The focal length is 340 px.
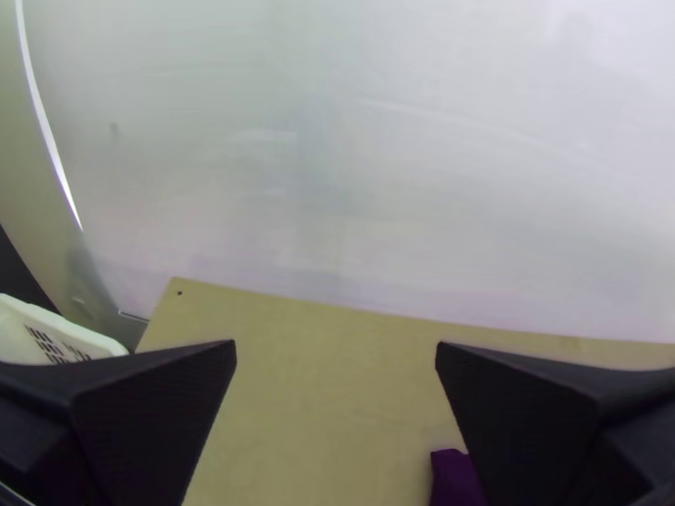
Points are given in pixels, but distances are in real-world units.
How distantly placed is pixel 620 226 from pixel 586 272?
10.9 centimetres

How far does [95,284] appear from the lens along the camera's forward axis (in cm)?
78.6

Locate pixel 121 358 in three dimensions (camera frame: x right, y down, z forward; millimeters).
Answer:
(-49, 24, 63)

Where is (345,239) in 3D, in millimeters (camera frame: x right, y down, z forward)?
(13, -20, 523)

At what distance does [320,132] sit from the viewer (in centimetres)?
40.9

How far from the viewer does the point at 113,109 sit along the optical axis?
40.8 centimetres

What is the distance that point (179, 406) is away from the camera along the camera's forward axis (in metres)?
0.068

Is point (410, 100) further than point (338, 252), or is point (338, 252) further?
point (338, 252)

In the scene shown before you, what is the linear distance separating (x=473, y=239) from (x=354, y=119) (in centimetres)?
25.0

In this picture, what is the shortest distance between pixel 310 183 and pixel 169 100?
0.781ft

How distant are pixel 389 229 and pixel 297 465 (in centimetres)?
34.2

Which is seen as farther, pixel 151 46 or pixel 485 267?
pixel 485 267

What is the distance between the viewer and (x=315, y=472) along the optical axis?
28.6 cm

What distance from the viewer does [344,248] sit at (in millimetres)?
537

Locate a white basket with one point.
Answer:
[15, 331]

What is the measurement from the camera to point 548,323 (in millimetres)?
578

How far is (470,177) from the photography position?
1.365 ft

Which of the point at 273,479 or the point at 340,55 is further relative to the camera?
the point at 340,55
